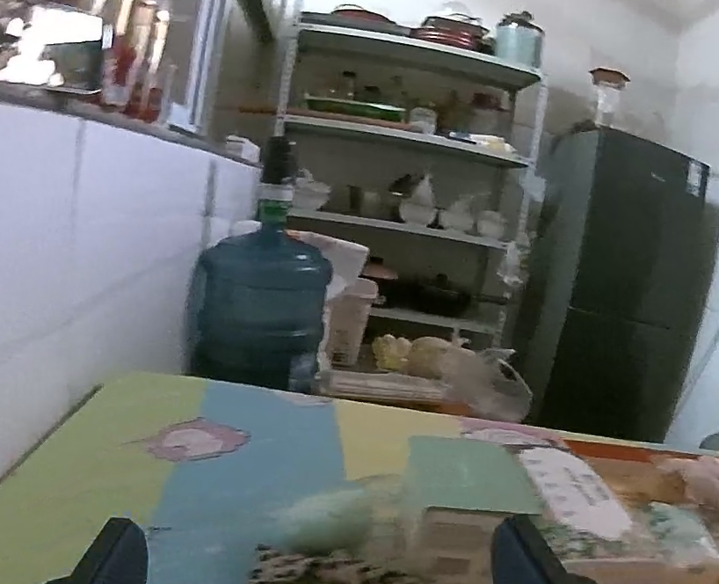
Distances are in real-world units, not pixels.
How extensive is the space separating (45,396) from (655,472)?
21.24 inches

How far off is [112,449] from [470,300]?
197.5 centimetres

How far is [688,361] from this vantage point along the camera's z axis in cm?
208.4

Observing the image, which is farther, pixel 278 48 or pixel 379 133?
pixel 278 48

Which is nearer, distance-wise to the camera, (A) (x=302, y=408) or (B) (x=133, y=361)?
(A) (x=302, y=408)

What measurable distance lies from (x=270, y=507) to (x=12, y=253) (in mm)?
263

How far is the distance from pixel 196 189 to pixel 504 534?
3.060 feet

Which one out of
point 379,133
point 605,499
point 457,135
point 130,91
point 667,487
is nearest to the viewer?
point 605,499

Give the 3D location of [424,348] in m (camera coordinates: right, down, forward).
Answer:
(0.173, 0.147, 1.412)

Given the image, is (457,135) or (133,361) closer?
(133,361)

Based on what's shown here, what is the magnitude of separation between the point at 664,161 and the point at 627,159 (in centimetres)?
16.8

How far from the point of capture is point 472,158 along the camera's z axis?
2.219 m

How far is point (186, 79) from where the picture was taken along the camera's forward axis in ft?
3.714

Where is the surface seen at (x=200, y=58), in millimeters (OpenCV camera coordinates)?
(-358, -563, 1155)

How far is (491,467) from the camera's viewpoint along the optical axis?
0.999 feet

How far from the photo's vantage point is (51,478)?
319 millimetres

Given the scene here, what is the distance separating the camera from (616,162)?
1.861 m

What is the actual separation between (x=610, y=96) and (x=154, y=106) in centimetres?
217.2

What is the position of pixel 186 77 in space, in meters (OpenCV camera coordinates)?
(-0.382, -0.504, 1.131)

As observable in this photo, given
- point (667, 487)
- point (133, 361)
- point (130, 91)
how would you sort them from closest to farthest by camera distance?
point (667, 487) → point (130, 91) → point (133, 361)

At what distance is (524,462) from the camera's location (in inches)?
13.41

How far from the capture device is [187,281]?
0.957 meters

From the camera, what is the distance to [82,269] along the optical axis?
1.545 feet
